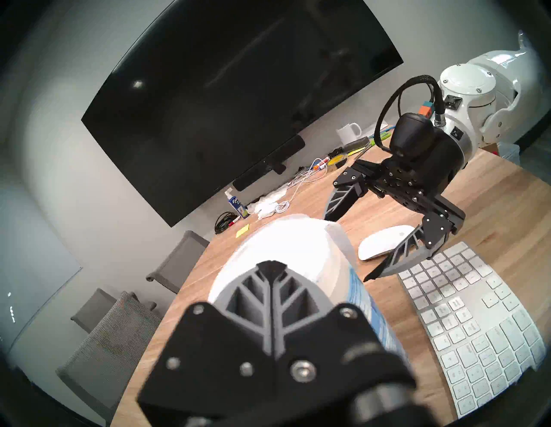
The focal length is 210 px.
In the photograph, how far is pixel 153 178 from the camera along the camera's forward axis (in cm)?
124.7

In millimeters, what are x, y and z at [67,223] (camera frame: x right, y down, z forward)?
(-1967, 102, 1661)

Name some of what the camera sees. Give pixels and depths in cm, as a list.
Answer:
- mouse [384, 242]: 36.9 cm

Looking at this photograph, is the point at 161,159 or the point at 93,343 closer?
the point at 93,343

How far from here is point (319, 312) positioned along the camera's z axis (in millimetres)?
76

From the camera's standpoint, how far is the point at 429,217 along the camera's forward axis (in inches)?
7.49

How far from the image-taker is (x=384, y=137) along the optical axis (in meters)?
0.839

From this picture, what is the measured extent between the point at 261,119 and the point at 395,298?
3.297ft

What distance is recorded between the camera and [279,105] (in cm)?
101.6

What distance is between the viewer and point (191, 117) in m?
1.070

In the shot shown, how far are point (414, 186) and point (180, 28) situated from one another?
127.6 centimetres

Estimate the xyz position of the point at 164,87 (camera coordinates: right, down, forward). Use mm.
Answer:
(-584, -662, 1011)

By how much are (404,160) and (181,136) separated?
1.182m

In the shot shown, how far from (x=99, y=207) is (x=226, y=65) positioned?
1.504 meters

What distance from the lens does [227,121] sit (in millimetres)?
1067

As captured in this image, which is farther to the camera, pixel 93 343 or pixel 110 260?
pixel 110 260

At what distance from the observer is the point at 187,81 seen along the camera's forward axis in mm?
992

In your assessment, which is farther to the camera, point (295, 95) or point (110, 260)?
point (110, 260)
